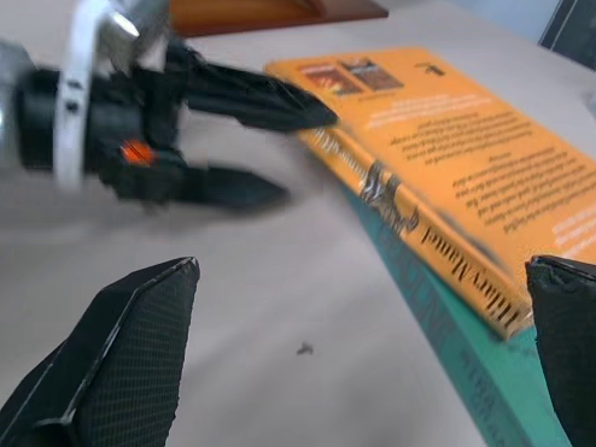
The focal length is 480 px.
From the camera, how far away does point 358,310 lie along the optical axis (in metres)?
0.267

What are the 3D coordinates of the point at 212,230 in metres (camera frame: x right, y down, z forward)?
(-0.051, 0.004, 0.291)

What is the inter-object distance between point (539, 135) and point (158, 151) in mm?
263

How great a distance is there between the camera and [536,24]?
0.823m

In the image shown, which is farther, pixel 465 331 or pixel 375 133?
pixel 375 133

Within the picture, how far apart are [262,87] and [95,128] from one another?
8.7 centimetres

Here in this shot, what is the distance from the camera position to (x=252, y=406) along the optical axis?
0.215 meters

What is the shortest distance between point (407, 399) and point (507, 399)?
46mm

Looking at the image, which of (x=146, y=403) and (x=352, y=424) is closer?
(x=146, y=403)

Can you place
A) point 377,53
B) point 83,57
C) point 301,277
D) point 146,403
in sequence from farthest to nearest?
point 377,53 > point 301,277 > point 83,57 > point 146,403

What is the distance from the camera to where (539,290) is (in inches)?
3.66

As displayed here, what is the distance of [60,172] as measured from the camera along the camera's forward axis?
22.3 centimetres

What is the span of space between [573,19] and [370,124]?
724mm

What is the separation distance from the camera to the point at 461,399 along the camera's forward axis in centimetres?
23.3

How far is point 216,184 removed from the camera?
28.6 cm

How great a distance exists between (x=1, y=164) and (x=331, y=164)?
175mm

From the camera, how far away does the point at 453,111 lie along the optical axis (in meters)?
0.340

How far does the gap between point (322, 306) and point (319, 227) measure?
0.212 feet

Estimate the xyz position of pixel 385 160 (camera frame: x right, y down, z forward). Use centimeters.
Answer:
(5.1, -3.7, 27.7)

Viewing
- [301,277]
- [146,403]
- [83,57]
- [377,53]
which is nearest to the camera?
[146,403]

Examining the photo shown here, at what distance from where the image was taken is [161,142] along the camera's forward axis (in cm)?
23.7

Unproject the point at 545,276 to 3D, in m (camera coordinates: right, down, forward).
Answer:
(0.048, 0.010, 0.090)

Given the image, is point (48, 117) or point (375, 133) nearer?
point (48, 117)
